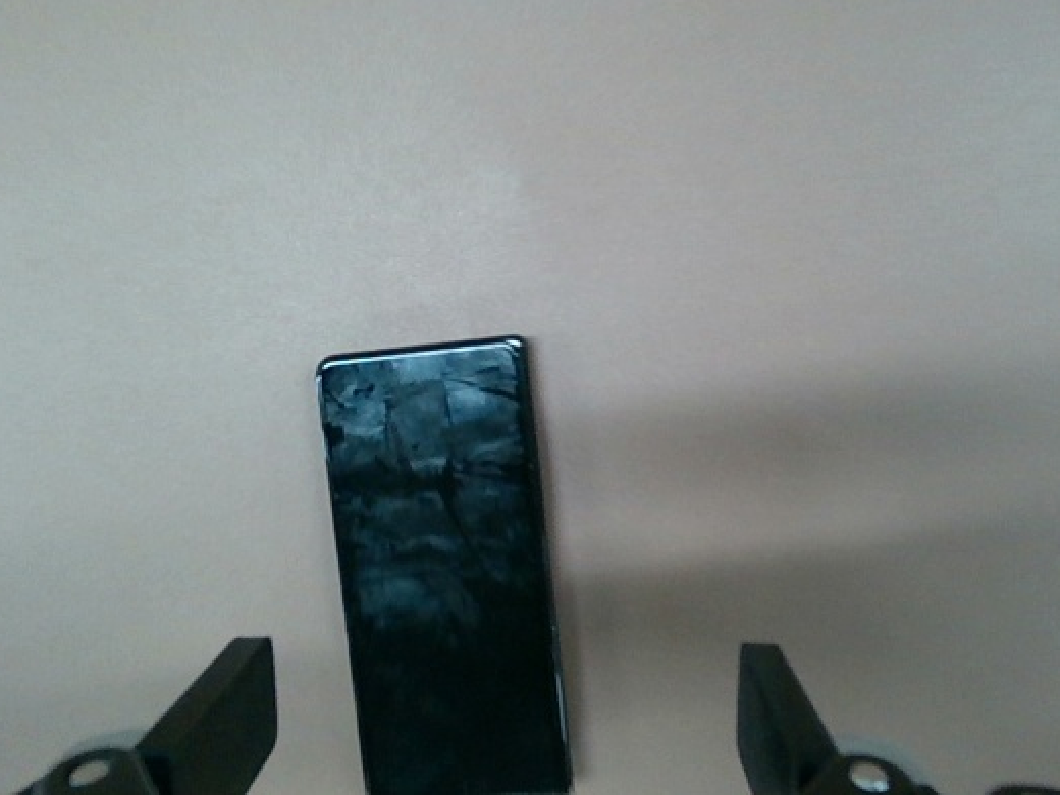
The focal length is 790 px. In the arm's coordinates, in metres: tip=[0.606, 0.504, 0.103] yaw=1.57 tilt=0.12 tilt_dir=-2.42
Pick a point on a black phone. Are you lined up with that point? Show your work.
Black phone: at (431, 445)
Spot straight below the gripper: (557, 538)
Error right in the image: about -0.042 m
Error up in the image: about 0.034 m
Image right, in the arm's axes = (cos(yaw), sin(yaw)) = (cos(1.57), sin(1.57)) = (0.001, 1.000)
Image up, in the arm's axes = (-sin(yaw), cos(yaw)) = (-1.000, 0.001)
Move = error right * image right + error up * image up = -0.042 * (0.001, 1.000) + 0.034 * (-1.000, 0.001) = (-0.034, -0.042) m
New position = tip + move = (0.606, 0.504) + (-0.034, -0.042) = (0.572, 0.462) m
Length of the move = sqrt((-0.034)^2 + (-0.042)^2) = 0.054 m
Lined up (within 0.02 m)? 0.054 >= 0.02, so no
